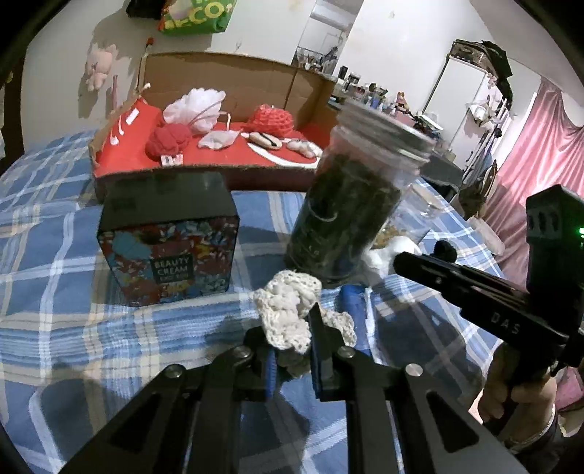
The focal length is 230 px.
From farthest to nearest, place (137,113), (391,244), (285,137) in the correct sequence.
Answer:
(285,137) > (137,113) > (391,244)

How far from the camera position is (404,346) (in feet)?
0.50

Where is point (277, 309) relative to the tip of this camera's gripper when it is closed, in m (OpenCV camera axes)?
(-0.006, -0.012, -0.043)

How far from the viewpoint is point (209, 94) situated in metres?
0.26

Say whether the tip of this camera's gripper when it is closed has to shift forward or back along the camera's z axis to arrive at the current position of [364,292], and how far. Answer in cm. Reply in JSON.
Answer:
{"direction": "forward", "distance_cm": 2.8}

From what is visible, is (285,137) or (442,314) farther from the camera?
(285,137)

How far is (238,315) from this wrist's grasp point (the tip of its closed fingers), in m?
0.03

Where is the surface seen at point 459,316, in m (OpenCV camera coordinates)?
(0.188, 0.072, 0.194)

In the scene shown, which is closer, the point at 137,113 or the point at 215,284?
the point at 215,284

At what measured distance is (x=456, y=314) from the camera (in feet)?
0.64

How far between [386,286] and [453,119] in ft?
6.52

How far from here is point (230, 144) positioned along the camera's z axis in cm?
27.6

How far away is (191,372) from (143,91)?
0.42 meters

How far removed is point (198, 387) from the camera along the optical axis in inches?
2.46

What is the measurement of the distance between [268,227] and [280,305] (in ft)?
0.39

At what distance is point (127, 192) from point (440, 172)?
1572mm

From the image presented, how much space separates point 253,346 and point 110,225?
79 mm

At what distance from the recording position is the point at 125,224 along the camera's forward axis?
0.243ft

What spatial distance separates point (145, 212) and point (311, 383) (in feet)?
0.42

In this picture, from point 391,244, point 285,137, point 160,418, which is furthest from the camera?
point 285,137

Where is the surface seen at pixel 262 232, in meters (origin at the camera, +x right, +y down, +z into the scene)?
(-0.026, -0.018, 0.190)

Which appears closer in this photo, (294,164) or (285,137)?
(294,164)

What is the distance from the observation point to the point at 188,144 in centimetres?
26.1

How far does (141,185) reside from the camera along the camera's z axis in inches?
3.59

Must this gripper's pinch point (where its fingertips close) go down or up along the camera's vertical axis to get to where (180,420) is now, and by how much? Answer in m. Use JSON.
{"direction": "down", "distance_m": 0.018}

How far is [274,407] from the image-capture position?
0.332ft

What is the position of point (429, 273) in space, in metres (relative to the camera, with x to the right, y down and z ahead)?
(0.094, 0.014, 0.133)
